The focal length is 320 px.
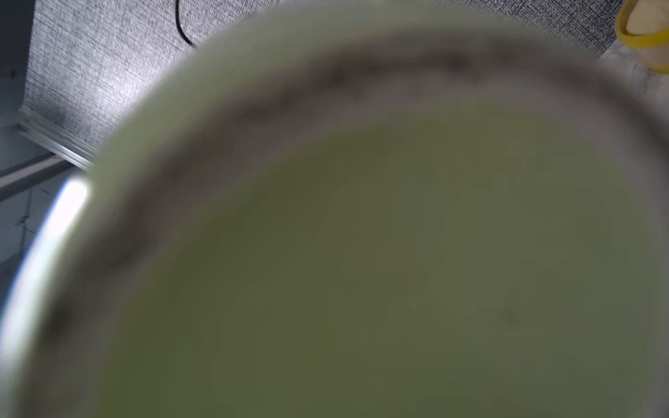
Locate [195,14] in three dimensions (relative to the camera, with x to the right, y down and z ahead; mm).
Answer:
(-275, -364, 633)

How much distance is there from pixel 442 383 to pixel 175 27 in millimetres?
783

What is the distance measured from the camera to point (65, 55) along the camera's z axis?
71.7 centimetres

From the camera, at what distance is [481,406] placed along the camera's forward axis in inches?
2.20

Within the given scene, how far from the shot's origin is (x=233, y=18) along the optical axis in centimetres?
62.4

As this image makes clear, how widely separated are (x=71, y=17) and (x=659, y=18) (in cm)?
100.4

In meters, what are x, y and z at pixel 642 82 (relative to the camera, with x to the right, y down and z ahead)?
(0.440, -0.168, 0.402)

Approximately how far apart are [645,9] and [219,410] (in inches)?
22.67

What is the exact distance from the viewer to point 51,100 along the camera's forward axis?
778 mm

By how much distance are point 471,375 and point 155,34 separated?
31.96 inches

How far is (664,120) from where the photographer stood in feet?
1.135

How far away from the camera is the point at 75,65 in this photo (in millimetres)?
726

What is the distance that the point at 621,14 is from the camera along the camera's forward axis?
15.76 inches

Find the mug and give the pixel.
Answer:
(360,280)

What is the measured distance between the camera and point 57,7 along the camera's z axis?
26.42 inches
